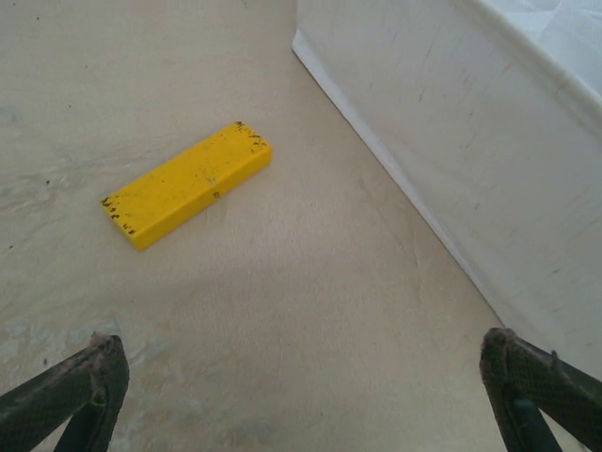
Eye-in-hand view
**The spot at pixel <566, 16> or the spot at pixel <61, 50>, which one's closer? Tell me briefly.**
Going with the spot at pixel <566, 16>.

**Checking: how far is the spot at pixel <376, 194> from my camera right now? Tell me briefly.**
It's about 219 mm away.

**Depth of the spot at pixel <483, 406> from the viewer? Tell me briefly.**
Depth: 164 mm.

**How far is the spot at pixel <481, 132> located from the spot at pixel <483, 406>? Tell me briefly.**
It's about 122 mm.

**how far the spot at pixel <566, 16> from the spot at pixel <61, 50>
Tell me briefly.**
Somewhere around 317 mm.

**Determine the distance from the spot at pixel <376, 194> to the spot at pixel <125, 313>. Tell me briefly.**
It comes to 149 mm.

